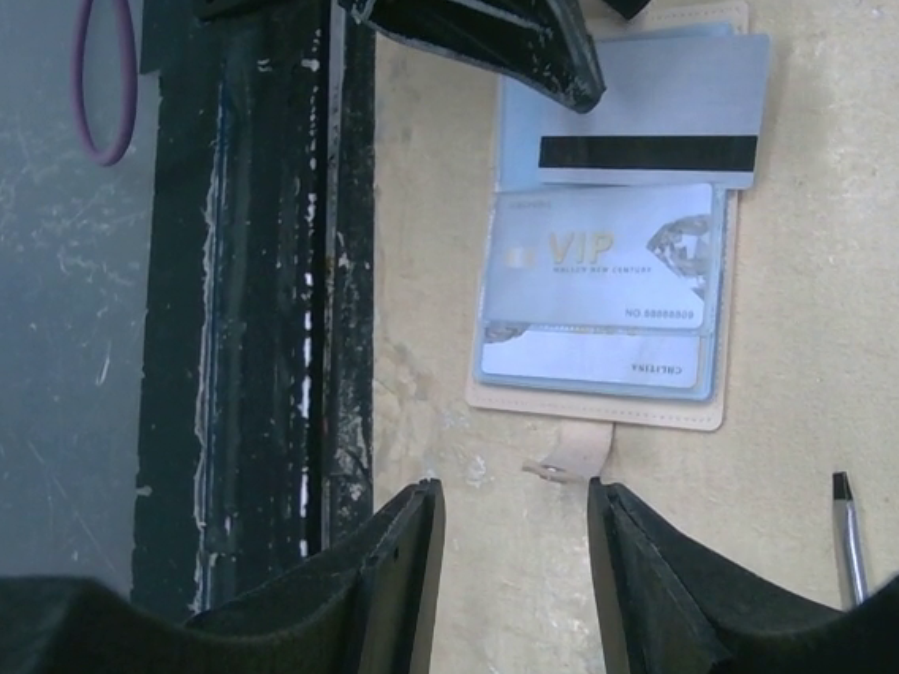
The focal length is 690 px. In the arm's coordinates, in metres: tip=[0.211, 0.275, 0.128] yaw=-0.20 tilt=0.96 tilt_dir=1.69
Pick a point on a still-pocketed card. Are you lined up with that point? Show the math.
Still-pocketed card: at (603, 260)
Going straight down, the gripper lands at: (649, 441)
Offset right in the picture ≈ -0.015 m
Offset up in the picture ≈ 0.068 m
Picture right, in the arm's axes = (cos(yaw), sin(yaw)) = (cos(-0.20), sin(-0.20)) = (0.980, -0.199)
Picture up, in the arm's axes = (-sin(yaw), cos(yaw)) = (0.199, 0.980)
Move = offset right × picture right + offset up × picture up = -0.015 × (0.980, -0.199) + 0.068 × (0.199, 0.980) = (-0.001, 0.070) m
Goal = tip + move = (0.211, 0.275) + (-0.001, 0.070) = (0.210, 0.345) m
Distance to move = √((-0.001)² + 0.070²) = 0.070 m
Lined up (within 0.02 m)? 0.070 ≥ 0.02, so no
